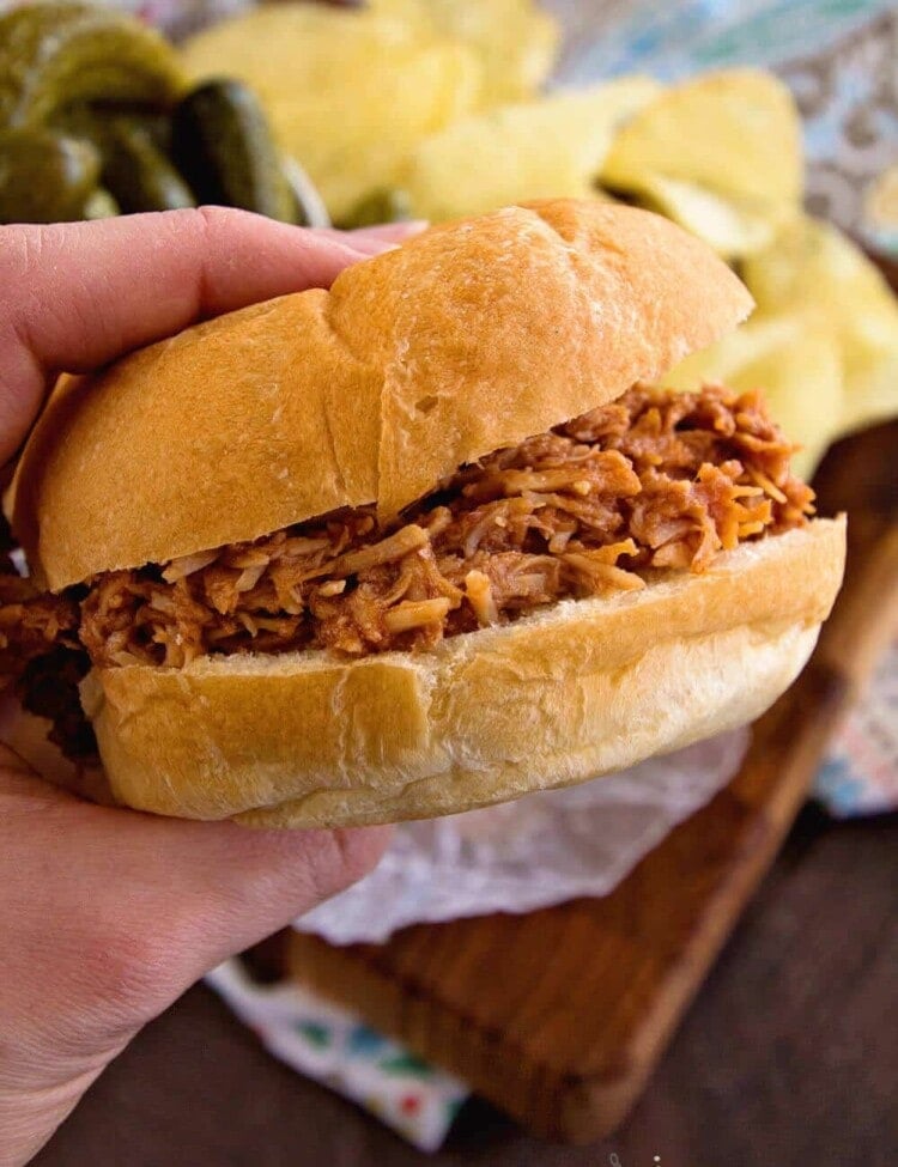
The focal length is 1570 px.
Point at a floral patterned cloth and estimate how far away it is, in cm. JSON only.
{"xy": [345, 1056], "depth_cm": 29.7}
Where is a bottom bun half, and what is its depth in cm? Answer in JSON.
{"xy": [471, 699], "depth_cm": 20.5}
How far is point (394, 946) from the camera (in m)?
0.300
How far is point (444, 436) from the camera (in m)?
0.203
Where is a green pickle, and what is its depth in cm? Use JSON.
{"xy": [230, 151], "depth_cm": 34.0}
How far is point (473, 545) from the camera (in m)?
0.212
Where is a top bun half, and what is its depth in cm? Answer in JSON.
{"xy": [366, 386], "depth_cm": 20.3}
